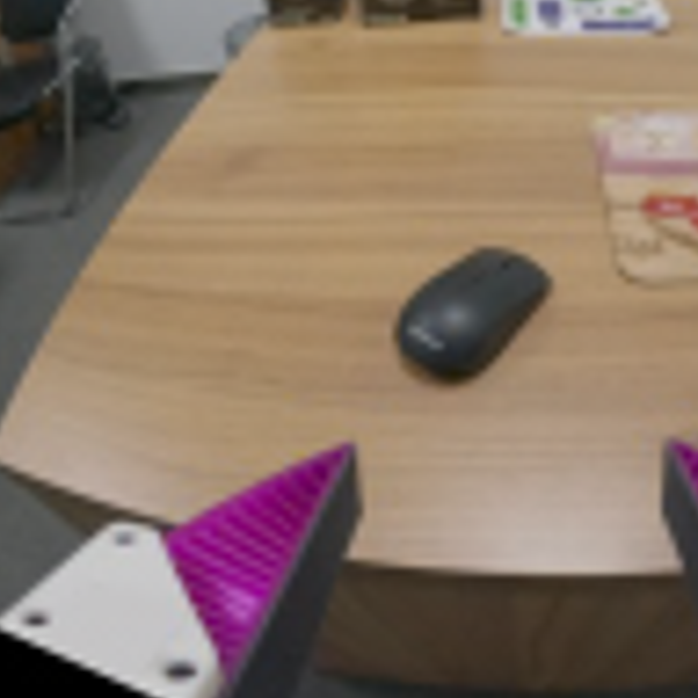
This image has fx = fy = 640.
Q1. From where this photo was taken, how far away is the spot at [47, 127]? A rough figure will do.
A1. About 223 centimeters from the camera.

Q2. Can you tell me whether the spot at [483, 25] or the spot at [156, 483] is closer to the camera?
A2. The spot at [156, 483] is the nearer one.

Q3. Tell me the distance from the viewpoint to the spot at [221, 679]. A rough figure will do.
A3. Maybe 8 centimeters.

Q4. Checking: how far is the spot at [265, 316] from my camera right now? A rough figure will do.
A4. Estimated at 44 centimeters.

Q5. How far is the spot at [119, 83] away from the spot at [156, 483]? A rough figure will do.
A5. Roughly 236 centimeters.

Q6. Estimate depth: the spot at [76, 432]. A rough figure will do.
A6. Looks like 40 centimeters.

Q7. How far would I have to move to get from the spot at [265, 316] to the spot at [47, 127] in a straight line? A rough figure will do.
A7. 229 centimeters

Q8. The spot at [119, 83] — depth? A rough figure will do.
A8. The spot at [119, 83] sits about 229 centimeters away.

